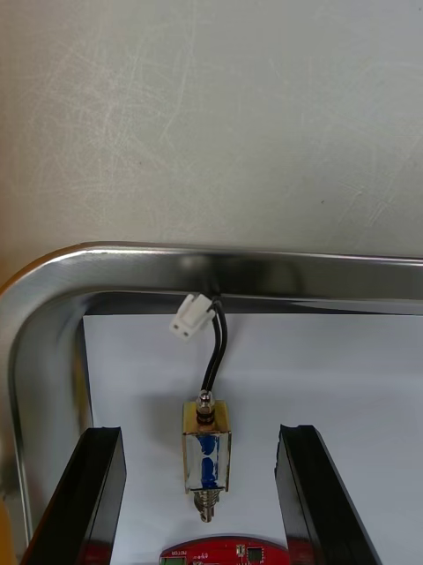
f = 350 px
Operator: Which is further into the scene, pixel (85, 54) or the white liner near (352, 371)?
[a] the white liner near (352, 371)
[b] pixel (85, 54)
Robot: a
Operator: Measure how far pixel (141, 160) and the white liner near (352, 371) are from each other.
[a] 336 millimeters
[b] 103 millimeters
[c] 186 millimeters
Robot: b
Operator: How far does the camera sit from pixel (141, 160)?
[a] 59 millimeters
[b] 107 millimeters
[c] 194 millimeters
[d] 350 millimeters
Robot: b
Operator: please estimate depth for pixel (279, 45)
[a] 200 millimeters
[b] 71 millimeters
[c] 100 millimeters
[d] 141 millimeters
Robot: c
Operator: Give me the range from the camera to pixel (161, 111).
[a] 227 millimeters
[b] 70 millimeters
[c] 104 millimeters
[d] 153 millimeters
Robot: c
